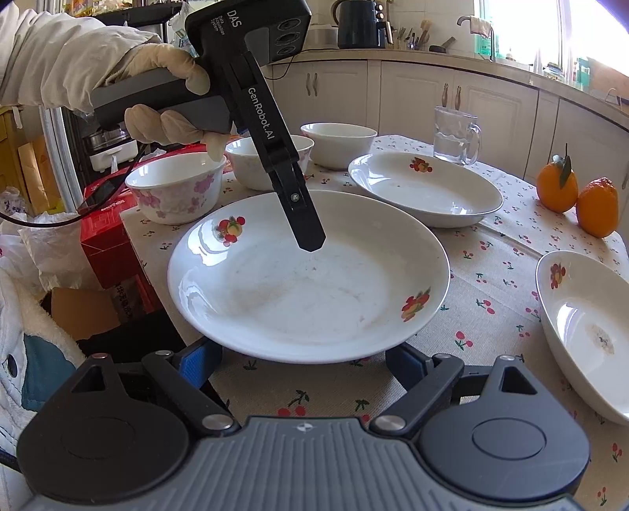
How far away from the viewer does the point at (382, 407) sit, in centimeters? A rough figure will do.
13 centimeters

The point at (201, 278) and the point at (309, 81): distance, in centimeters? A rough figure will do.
174 centimeters

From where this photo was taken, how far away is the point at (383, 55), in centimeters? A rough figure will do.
105 centimeters

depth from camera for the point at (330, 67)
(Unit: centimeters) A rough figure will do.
133 centimeters

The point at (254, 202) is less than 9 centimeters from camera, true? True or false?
false

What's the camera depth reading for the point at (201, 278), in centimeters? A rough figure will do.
16 centimeters

